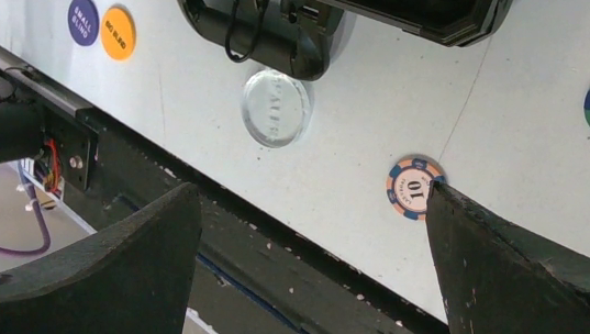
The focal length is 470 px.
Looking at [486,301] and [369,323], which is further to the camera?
[369,323]

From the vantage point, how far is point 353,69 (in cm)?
30.8

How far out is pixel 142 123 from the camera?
44.7 centimetres

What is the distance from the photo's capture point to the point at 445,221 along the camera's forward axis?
124 millimetres

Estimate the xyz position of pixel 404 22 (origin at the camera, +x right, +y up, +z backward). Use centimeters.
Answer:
(5.5, 7.2, -22.9)

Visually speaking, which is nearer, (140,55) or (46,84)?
(140,55)

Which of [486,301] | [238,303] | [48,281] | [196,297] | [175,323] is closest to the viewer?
[48,281]

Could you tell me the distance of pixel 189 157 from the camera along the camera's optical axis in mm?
419

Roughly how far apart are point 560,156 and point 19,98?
0.549 meters

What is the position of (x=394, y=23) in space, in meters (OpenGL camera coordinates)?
(0.050, 0.072, -0.231)

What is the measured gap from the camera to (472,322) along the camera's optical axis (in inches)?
4.16

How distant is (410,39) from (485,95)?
0.056 meters

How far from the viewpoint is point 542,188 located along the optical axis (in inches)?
10.08

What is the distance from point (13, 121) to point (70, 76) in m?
0.073

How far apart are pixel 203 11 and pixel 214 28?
1.6cm

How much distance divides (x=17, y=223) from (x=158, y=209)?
60.0cm

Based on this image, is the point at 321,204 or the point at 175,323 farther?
the point at 321,204

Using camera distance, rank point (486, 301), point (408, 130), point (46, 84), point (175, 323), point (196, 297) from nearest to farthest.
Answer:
point (486, 301)
point (175, 323)
point (408, 130)
point (196, 297)
point (46, 84)

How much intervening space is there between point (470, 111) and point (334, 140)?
0.316 ft

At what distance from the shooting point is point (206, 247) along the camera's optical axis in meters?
0.427

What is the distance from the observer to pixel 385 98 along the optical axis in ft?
0.981

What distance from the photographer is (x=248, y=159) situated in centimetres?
37.8

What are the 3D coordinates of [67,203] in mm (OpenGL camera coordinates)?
(-256, -41, -546)
